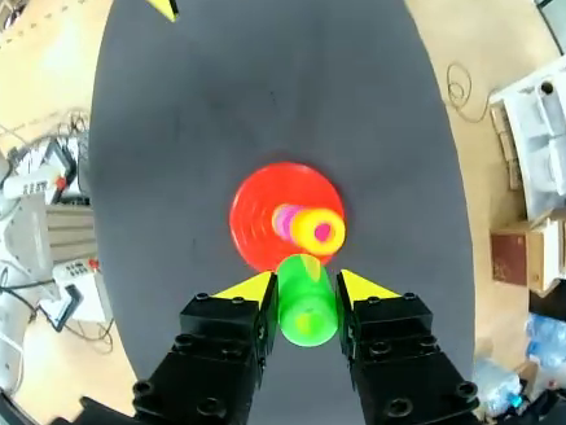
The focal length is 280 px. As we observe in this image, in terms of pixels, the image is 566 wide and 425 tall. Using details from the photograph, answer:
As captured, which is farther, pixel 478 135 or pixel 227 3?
pixel 478 135

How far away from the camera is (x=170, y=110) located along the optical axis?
0.404 m

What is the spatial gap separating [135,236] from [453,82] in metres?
1.616

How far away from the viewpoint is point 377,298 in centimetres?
9.4

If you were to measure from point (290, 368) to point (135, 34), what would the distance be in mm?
679

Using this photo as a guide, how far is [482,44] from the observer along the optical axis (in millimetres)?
1201

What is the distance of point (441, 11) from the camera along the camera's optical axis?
3.882ft

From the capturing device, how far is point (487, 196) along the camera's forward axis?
47.55 inches

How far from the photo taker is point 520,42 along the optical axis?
1218 millimetres

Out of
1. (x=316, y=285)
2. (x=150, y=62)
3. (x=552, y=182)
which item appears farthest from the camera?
(x=552, y=182)

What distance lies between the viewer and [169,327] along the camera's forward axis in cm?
41.2

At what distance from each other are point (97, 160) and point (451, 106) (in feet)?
5.030

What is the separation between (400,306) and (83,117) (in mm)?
1502

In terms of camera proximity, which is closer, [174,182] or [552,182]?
[174,182]

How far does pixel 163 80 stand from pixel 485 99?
5.500 feet

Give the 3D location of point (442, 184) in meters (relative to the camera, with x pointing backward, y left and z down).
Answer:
(-0.429, -0.283, -0.044)

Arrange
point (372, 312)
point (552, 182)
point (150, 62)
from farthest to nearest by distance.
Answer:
point (552, 182) > point (150, 62) > point (372, 312)

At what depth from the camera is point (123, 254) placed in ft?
1.329

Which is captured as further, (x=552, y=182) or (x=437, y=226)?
(x=552, y=182)

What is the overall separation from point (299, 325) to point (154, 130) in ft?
1.347

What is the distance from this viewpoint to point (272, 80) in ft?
1.353

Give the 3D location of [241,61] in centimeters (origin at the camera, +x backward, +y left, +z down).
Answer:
(-40.9, 7.6, -25.0)

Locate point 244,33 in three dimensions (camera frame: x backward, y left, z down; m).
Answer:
(-0.407, 0.078, -0.313)
